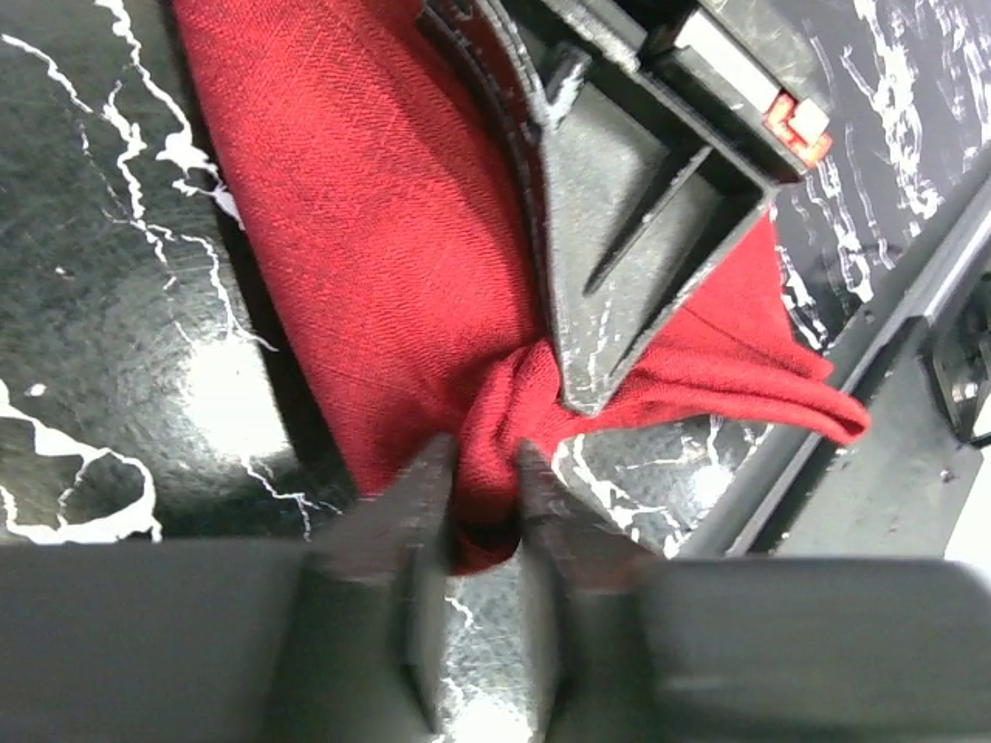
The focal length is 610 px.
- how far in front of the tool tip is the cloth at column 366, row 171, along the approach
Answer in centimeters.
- About 5.7 cm, forward only.
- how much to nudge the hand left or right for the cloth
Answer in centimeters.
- My estimate is 3.2 cm to the left.
